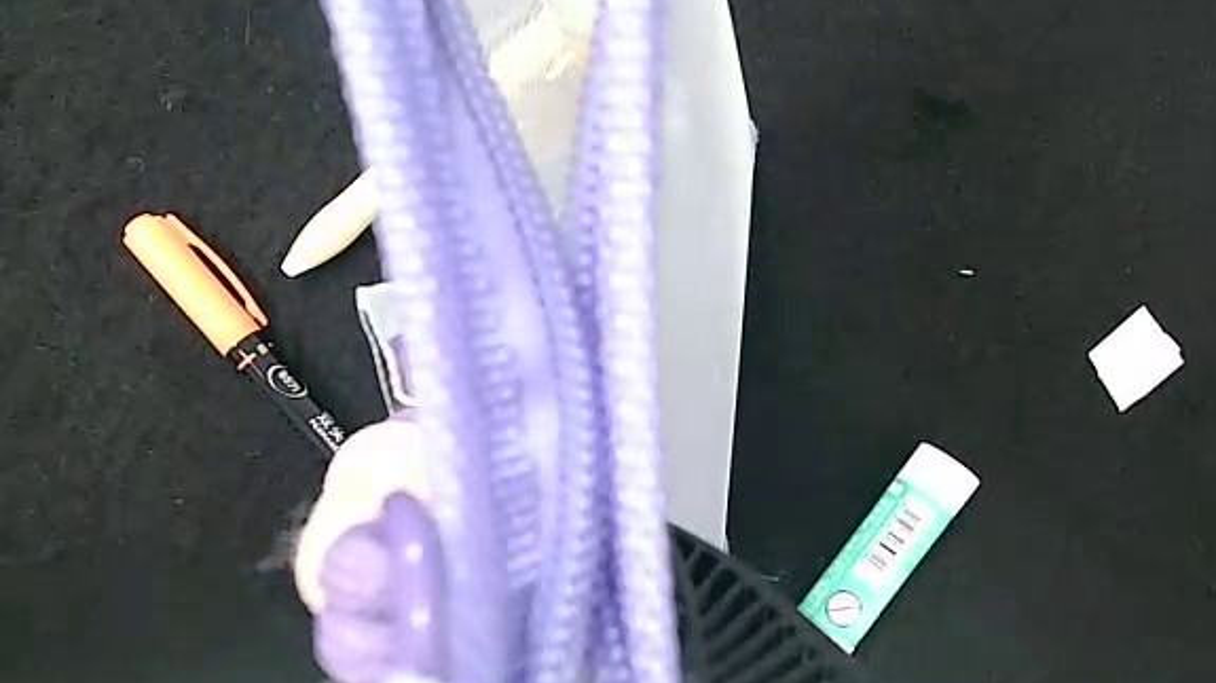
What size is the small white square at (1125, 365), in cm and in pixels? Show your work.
Physical span: about 2.4 cm
Edges: (1104, 383), (1166, 332)
Span in the image = sqrt((1166 - 1104)^2 + (383 - 332)^2) = 80 px
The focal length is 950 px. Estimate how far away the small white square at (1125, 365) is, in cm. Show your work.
Distance from the camera = focal length * physical span / span in the image = 950 * 2.4 / 80 = 28.5 cm
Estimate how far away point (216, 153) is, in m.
0.264
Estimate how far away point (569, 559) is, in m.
0.103
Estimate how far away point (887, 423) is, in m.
0.282
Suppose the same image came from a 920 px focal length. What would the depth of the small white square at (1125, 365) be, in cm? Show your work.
Distance from the camera = focal length * physical span / span in the image = 920 * 2.4 / 80 = 27.6 cm
